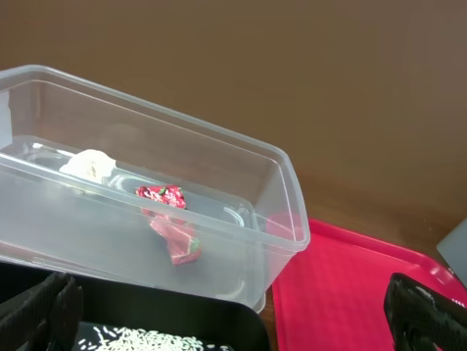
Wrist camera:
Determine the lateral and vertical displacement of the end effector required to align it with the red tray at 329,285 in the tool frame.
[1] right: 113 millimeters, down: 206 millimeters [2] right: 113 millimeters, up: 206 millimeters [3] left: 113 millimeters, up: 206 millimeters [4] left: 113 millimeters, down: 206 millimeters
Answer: [1]
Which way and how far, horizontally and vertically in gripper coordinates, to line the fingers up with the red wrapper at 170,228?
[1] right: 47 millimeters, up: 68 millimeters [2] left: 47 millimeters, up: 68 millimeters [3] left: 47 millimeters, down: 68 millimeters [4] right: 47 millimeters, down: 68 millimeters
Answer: [3]
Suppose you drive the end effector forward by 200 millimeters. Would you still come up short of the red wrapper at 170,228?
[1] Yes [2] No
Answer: [2]
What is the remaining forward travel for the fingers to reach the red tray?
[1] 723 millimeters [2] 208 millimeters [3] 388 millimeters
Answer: [2]
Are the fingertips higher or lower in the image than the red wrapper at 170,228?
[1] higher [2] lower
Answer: [2]
